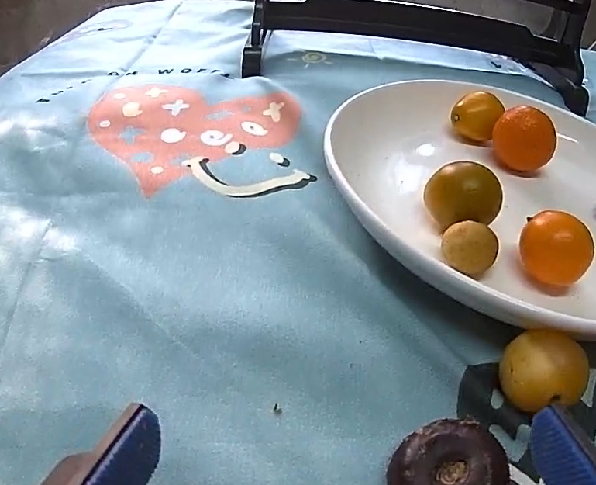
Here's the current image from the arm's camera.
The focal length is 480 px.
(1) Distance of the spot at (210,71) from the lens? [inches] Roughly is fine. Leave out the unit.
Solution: 16
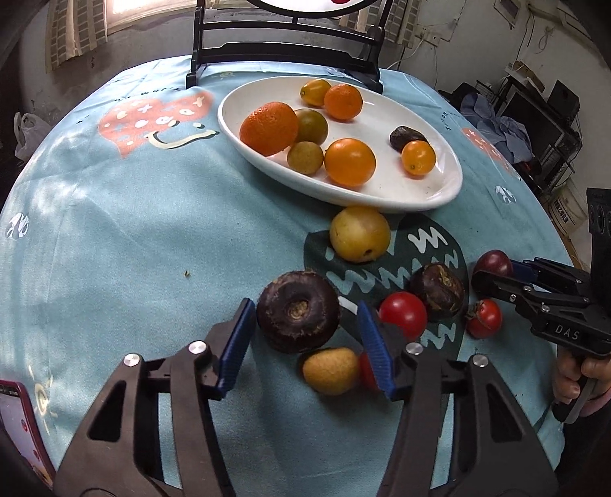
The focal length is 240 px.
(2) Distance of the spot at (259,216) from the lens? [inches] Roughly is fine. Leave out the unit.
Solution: 6
